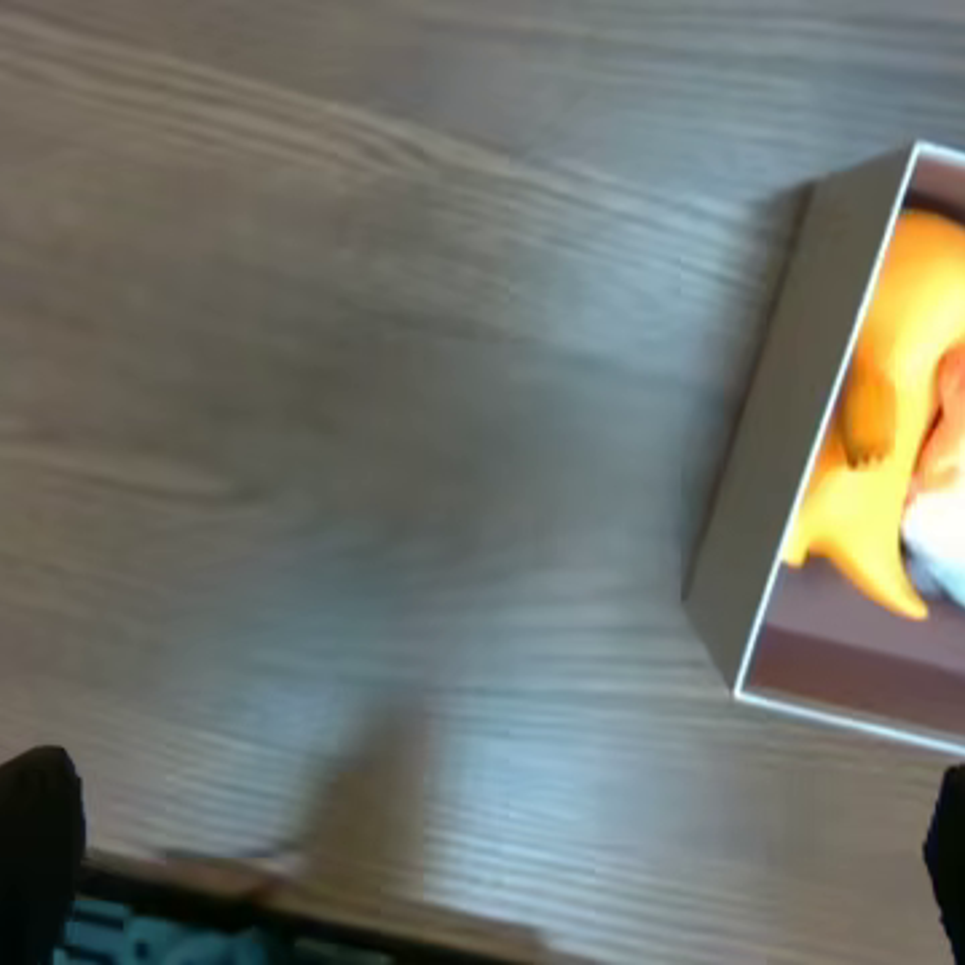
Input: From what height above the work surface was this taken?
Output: The camera is at 37.4 cm.
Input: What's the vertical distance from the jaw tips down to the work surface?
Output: The drop is 28.7 cm.
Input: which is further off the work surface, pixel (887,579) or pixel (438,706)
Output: It's pixel (887,579).
